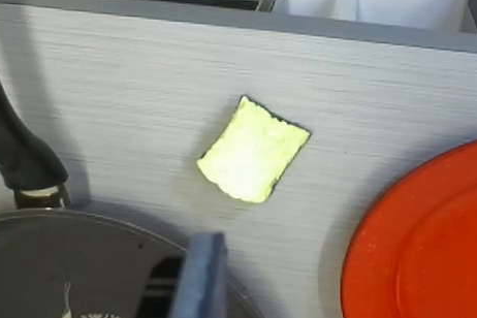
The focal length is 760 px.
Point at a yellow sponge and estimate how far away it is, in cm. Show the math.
Location: (246, 159)
Edge pixels: (224, 191), (275, 117)
Apparent size = √((275 - 224)² + (191 - 117)²) = 90 px
True size ≈ 6.4 cm
Depth = focal length × true size / apparent size = 760 × 6.4 / 90 = 54.0 cm
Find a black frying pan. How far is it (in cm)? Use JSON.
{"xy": [30, 278], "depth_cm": 60.4}
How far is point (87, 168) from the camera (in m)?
0.556
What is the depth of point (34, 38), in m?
0.514
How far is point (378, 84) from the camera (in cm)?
49.8
